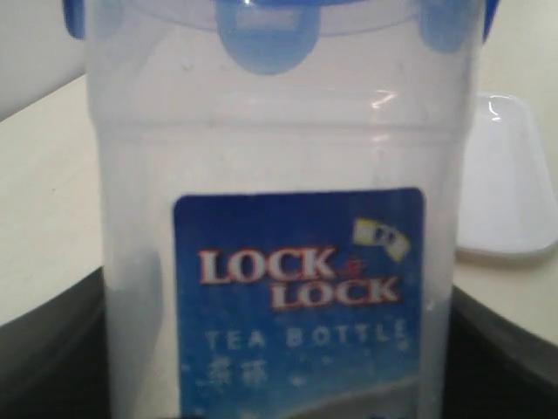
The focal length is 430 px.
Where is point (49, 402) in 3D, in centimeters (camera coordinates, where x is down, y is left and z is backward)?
(3.2, 3.4, -6.5)

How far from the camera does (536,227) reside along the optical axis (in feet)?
0.749

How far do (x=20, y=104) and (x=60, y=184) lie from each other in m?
0.208

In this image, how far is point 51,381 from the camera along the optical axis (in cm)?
6.6

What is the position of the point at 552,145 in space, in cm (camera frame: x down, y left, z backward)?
(-3.0, -18.3, -28.9)

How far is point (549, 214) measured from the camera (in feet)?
0.772

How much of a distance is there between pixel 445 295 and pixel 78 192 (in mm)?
282

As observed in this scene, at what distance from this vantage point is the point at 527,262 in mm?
211

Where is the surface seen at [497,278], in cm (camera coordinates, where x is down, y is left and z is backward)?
(4.2, -10.4, -20.6)

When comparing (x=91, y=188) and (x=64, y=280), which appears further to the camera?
(x=91, y=188)

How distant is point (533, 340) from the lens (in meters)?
0.077

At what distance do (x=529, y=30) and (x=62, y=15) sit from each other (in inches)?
20.79

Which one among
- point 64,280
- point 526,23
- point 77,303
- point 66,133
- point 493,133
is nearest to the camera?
point 77,303

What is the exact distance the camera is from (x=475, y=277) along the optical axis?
0.207 meters

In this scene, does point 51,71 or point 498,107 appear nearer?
point 498,107

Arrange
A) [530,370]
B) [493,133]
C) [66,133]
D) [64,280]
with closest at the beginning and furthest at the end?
1. [530,370]
2. [64,280]
3. [493,133]
4. [66,133]

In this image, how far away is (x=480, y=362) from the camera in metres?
0.072

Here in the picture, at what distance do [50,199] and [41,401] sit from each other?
0.276 meters

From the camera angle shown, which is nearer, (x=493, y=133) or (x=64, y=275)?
(x=64, y=275)

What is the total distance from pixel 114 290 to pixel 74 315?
0.042 feet

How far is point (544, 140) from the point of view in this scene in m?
0.294

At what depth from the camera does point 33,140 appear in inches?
15.35

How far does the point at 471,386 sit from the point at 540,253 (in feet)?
0.559
